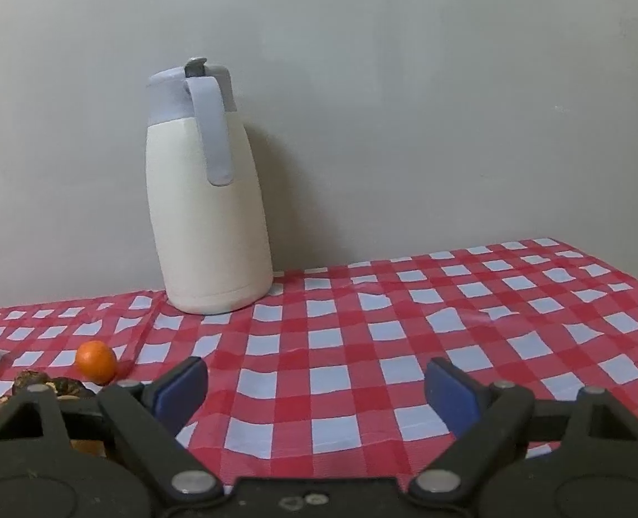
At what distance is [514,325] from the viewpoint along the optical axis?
344 mm

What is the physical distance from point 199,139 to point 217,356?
0.681ft

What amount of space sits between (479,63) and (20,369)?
0.683m

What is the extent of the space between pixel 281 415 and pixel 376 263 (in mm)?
303

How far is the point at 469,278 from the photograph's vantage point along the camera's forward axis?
46.0cm

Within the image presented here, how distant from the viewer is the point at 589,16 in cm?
48.2

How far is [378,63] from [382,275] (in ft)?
0.906

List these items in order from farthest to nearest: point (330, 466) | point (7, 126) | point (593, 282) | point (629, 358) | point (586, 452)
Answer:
1. point (7, 126)
2. point (593, 282)
3. point (629, 358)
4. point (330, 466)
5. point (586, 452)

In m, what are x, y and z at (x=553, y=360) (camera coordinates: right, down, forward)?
(0.185, 0.079, 0.283)

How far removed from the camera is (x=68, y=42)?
0.454 m

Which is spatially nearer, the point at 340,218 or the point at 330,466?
the point at 330,466

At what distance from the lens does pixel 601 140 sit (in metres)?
0.543

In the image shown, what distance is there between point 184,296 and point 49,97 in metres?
0.370

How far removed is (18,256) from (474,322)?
0.655 meters

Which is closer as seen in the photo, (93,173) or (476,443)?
(476,443)

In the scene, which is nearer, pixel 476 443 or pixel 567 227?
pixel 476 443

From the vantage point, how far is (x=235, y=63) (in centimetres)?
48.8

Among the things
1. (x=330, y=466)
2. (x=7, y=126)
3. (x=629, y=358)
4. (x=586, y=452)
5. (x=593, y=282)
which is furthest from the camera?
(x=7, y=126)

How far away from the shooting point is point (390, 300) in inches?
16.91

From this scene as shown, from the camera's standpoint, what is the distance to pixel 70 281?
55.9 centimetres

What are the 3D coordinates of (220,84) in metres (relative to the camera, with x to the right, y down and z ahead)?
(-0.101, -0.180, 0.394)

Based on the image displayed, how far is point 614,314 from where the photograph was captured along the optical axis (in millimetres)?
323

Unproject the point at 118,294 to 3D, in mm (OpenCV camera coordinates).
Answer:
(-300, 52, 569)
